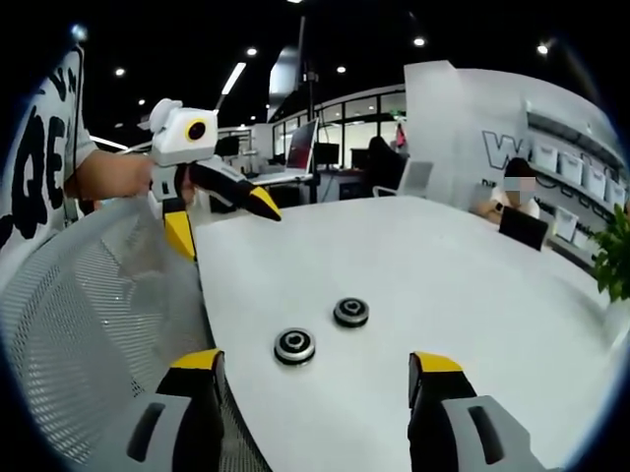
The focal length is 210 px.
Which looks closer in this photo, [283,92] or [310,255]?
[310,255]

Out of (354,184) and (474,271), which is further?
(354,184)

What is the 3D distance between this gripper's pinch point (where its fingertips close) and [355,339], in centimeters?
11.1

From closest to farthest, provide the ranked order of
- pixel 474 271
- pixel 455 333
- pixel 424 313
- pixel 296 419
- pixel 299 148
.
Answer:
pixel 296 419, pixel 455 333, pixel 424 313, pixel 474 271, pixel 299 148

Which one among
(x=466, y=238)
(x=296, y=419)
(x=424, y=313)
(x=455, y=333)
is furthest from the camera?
(x=466, y=238)

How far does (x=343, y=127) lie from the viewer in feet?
11.995

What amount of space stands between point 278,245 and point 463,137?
2.567m

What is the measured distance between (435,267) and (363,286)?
0.581 feet

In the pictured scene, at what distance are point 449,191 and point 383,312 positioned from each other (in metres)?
2.502

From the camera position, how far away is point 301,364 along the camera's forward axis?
0.186 meters

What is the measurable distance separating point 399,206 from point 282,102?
25.85 inches

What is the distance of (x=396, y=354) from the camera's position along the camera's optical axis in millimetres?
198

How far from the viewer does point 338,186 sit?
2.202 meters

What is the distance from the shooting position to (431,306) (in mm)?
270

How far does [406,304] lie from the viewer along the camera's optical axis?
27.7cm

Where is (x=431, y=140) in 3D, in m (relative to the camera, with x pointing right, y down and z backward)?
(1.412, -1.364, -2.028)

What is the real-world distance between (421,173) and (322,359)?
2004 millimetres

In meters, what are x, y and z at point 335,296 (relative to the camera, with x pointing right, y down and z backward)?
(0.026, 0.067, -0.295)

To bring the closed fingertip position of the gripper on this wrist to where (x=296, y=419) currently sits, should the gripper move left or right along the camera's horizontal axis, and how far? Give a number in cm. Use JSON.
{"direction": "left", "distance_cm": 2.1}

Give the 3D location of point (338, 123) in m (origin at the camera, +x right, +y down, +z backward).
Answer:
(0.429, -2.619, -3.708)

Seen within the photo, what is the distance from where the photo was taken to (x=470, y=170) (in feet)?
5.963

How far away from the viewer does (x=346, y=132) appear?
365.0cm

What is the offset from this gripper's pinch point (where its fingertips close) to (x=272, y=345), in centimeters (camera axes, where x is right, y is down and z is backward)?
(-5.4, 4.4, -8.4)

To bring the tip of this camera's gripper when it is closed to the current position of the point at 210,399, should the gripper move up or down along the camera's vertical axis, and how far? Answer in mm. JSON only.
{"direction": "down", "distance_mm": 23}

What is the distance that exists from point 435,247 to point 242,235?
49.1cm

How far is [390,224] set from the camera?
615 millimetres
